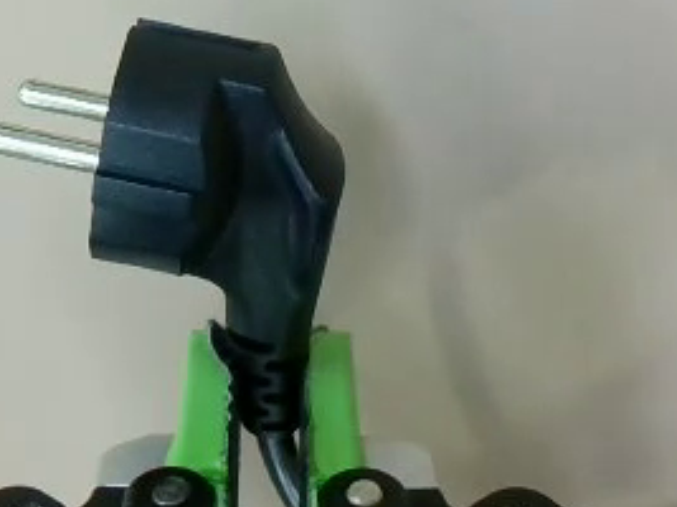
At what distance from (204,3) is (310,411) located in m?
0.118

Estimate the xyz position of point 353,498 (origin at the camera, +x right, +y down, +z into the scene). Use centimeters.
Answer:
(0.2, 2.9, 10.7)

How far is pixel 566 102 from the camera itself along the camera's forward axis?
0.636 feet

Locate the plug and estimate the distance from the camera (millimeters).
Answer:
[206,183], 112 millimeters

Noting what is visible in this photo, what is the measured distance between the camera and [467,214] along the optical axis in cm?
20.1

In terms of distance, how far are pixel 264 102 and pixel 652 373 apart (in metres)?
0.125

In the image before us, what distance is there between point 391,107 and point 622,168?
53 millimetres

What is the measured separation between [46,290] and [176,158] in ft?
0.424

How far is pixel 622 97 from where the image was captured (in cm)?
19.1

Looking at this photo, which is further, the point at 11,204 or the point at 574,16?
the point at 11,204

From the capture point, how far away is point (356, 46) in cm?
20.2

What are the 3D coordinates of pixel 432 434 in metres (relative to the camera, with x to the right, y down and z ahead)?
(0.022, 0.042, 0.209)

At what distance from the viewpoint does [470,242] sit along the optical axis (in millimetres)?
202

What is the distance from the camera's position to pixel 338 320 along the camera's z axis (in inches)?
8.29

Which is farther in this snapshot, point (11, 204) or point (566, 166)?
point (11, 204)

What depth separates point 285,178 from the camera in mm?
114

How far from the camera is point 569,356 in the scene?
0.201 metres

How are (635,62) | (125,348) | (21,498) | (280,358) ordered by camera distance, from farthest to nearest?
(125,348)
(635,62)
(280,358)
(21,498)
